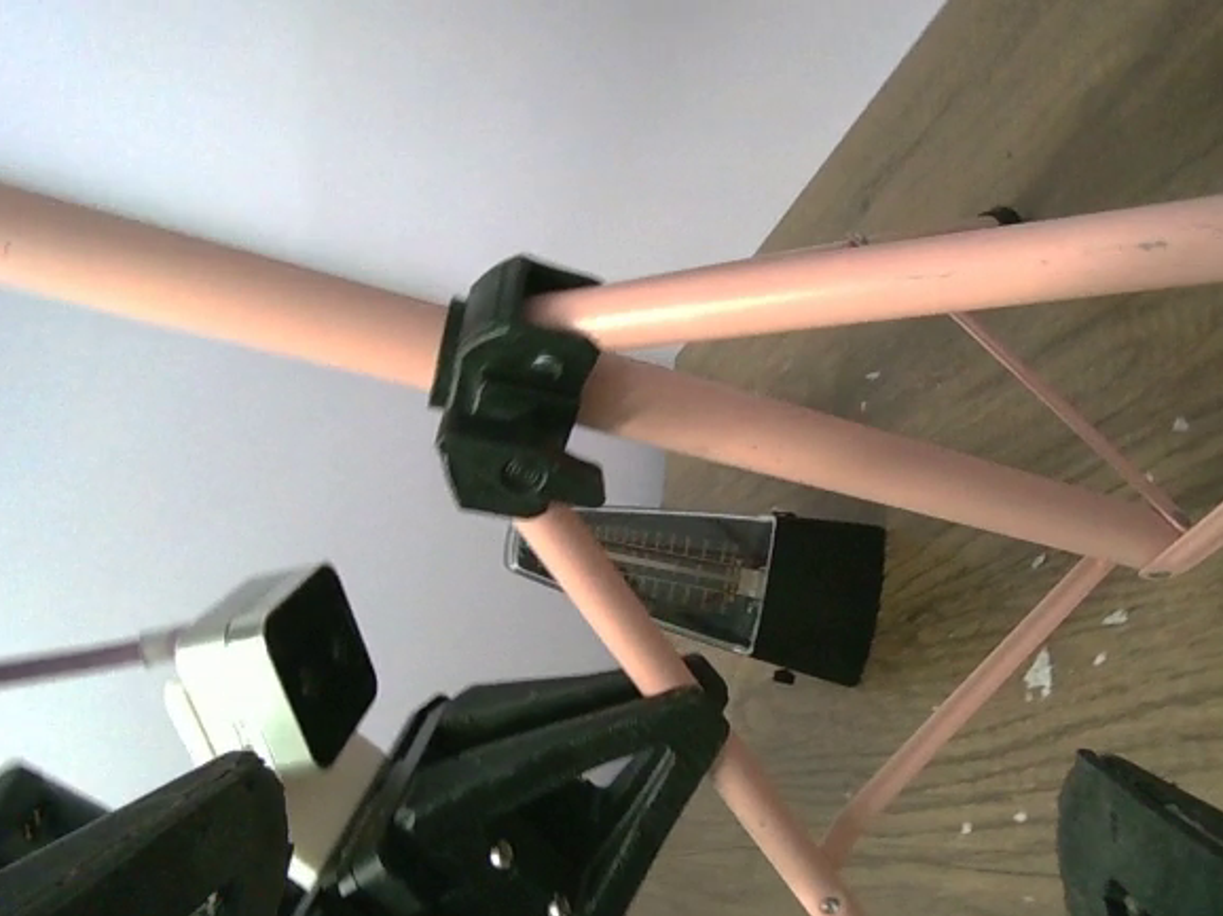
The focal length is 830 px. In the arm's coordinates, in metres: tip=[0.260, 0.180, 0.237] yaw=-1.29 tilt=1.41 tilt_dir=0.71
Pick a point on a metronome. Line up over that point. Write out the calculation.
Metronome: at (813, 603)
Going straight down, the gripper lands: right of the image
Gap right in the image: about -0.246 m
Gap up in the image: about 0.209 m
Image right, in the arm's axes = (cos(yaw), sin(yaw)) = (cos(-1.29), sin(-1.29)) = (0.277, -0.961)
Image up, in the arm's axes = (-sin(yaw), cos(yaw)) = (0.961, 0.277)
Move = gap right * image right + gap up * image up = -0.246 * (0.277, -0.961) + 0.209 * (0.961, 0.277) = (0.133, 0.294) m
New position = tip + move = (0.260, 0.180) + (0.133, 0.294) = (0.393, 0.474) m
Distance to move = sqrt(0.133^2 + 0.294^2) = 0.323 m
Lined up before moving (within 0.02 m)? 0.323 >= 0.02, so no
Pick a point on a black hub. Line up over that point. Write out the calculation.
Black hub: at (506, 411)
Going straight down, the gripper lands: right of the image
Gap right in the image: about -0.032 m
Gap up in the image: about 0.085 m
Image right, in the arm's axes = (cos(yaw), sin(yaw)) = (cos(-1.29), sin(-1.29)) = (0.277, -0.961)
Image up, in the arm's axes = (-sin(yaw), cos(yaw)) = (0.961, 0.277)
Move = gap right * image right + gap up * image up = -0.032 * (0.277, -0.961) + 0.085 * (0.961, 0.277) = (0.073, 0.054) m
New position = tip + move = (0.260, 0.180) + (0.073, 0.054) = (0.333, 0.234) m
Distance to move = sqrt(0.073^2 + 0.054^2) = 0.091 m
Lined up before moving (within 0.02 m)? 0.091 >= 0.02, so no
